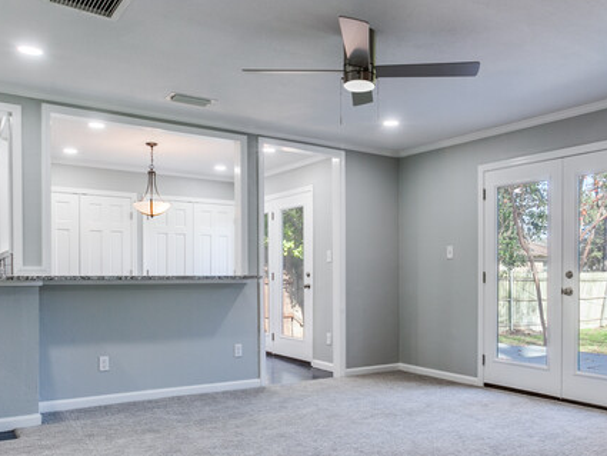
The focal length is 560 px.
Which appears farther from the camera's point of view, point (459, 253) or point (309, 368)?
point (309, 368)

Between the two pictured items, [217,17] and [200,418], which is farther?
[200,418]

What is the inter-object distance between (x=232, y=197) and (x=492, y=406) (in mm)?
5123

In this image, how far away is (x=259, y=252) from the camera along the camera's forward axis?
207 inches

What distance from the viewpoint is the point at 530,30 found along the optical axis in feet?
10.3

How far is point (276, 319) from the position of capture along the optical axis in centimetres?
756

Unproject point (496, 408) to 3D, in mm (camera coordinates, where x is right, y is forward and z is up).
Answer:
(1525, 4222, -1421)

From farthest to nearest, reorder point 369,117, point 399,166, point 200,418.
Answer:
point 399,166 > point 369,117 > point 200,418

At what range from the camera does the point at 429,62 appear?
11.9 ft

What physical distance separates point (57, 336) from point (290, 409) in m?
1.89

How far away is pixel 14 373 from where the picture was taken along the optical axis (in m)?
3.95

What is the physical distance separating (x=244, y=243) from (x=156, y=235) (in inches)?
111

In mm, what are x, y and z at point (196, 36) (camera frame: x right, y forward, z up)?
(-588, 3376, 1066)

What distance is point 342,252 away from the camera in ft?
19.1

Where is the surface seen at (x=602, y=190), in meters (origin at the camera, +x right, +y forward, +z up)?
(2.32, 4.25, 0.28)

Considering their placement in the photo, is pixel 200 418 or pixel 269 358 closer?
pixel 200 418

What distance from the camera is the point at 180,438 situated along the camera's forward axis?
3.59m

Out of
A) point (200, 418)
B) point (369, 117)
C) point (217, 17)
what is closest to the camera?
point (217, 17)

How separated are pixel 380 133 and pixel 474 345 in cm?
221

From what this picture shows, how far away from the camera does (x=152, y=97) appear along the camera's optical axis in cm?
455

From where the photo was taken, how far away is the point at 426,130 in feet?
17.4

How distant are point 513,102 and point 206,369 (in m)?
3.43

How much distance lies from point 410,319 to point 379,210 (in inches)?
48.4
